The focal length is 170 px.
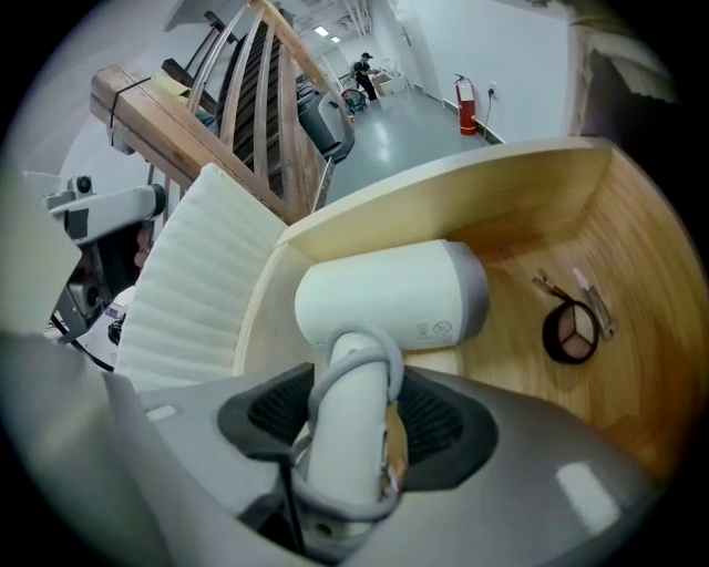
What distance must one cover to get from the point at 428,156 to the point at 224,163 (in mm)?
1338

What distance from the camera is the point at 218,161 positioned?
0.409 meters

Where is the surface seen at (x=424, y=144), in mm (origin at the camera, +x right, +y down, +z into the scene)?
(604, -1200, 1146)

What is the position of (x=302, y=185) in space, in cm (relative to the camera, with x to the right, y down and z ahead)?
(-37.7, -69.7, 107.5)

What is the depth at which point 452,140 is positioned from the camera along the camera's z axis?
1017 millimetres

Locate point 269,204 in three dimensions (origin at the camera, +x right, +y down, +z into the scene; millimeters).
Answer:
(-363, -330, 625)

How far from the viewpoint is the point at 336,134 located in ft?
4.454

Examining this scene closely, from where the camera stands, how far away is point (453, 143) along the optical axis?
0.997 m

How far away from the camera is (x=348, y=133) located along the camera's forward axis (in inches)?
59.90

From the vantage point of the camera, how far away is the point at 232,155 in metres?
0.454

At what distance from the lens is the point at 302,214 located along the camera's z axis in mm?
1055

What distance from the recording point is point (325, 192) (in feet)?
4.382

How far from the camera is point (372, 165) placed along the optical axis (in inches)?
52.12
